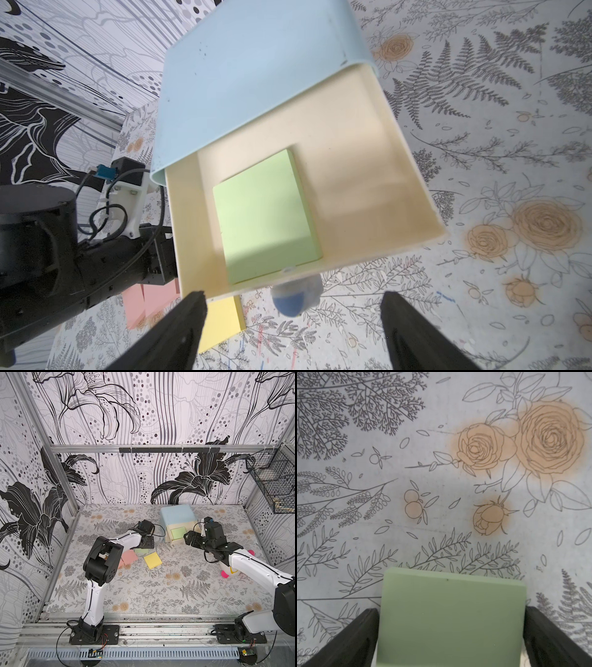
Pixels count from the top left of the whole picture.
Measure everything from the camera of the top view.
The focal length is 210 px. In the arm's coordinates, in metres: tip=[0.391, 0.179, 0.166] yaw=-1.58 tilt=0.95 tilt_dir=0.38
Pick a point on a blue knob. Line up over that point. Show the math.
Blue knob: pixel (296, 297)
Going straight down, the gripper lands at: (319, 297)
Offset right in the picture ≈ -0.009 m
Offset up in the picture ≈ 0.001 m
Picture right, in the arm's axes = (cos(yaw), sin(yaw)) = (cos(-1.58), sin(-1.58)) = (-0.009, -1.000)
Picture up, in the arm's axes = (-sin(yaw), cos(yaw)) = (1.000, -0.009)
Move = offset right · picture right + offset up · picture up = -0.009 · (-0.009, -1.000) + 0.001 · (1.000, -0.009) = (0.001, 0.009) m
New position = tip + move = (0.391, 0.179) + (0.001, 0.009) = (0.392, 0.188) m
Distance to move = √(0.001² + 0.009²) = 0.009 m
Lined up before the move (within 0.02 m)? 0.009 < 0.02, so yes
